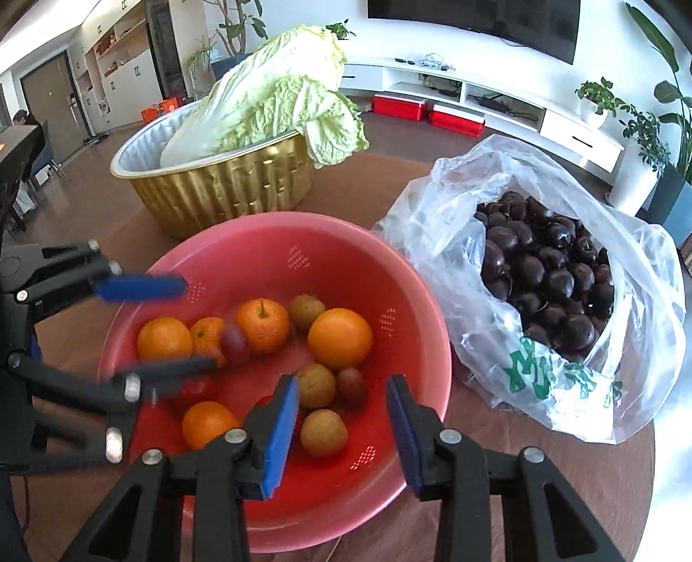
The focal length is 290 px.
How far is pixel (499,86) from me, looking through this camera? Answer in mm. 1231 mm
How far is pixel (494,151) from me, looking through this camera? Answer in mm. 203 mm
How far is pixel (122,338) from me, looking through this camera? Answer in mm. 134 mm
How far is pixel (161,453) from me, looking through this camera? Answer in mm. 59 mm
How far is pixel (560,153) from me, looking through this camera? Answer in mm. 1397 mm
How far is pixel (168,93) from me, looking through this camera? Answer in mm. 2109 mm
